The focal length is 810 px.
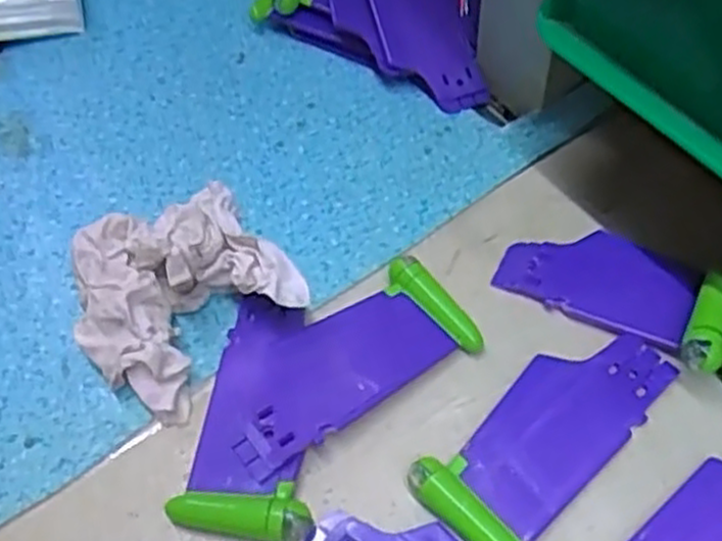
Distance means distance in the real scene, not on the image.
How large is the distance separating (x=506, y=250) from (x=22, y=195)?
19.6 centimetres

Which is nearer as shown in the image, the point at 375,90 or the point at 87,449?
the point at 87,449

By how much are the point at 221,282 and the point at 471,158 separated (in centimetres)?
11.6

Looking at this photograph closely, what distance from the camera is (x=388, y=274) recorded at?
29.6 cm

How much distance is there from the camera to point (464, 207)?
32.1 cm

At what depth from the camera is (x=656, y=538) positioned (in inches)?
9.36

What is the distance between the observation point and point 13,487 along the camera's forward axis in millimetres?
259

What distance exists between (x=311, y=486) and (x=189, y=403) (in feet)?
0.168

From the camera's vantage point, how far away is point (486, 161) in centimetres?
33.0

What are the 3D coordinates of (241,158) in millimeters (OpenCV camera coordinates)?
(-50, -46, 337)

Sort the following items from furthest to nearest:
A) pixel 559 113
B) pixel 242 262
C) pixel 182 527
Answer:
pixel 559 113 > pixel 242 262 > pixel 182 527

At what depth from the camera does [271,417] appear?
0.844 ft

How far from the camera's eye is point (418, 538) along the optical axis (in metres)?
0.240

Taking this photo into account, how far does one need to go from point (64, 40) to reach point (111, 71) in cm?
3.8

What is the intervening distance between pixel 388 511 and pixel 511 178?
0.144m

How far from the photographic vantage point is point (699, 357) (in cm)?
25.6

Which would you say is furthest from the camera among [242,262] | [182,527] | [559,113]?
[559,113]

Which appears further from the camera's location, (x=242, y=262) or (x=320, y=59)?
(x=320, y=59)

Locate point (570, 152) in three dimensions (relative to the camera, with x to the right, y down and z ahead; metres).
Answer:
(0.086, -0.048, 0.335)

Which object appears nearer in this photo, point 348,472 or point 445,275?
point 348,472

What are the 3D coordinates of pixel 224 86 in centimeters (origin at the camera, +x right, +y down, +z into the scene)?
(-6.1, -8.2, 36.3)

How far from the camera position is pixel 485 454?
25.3cm
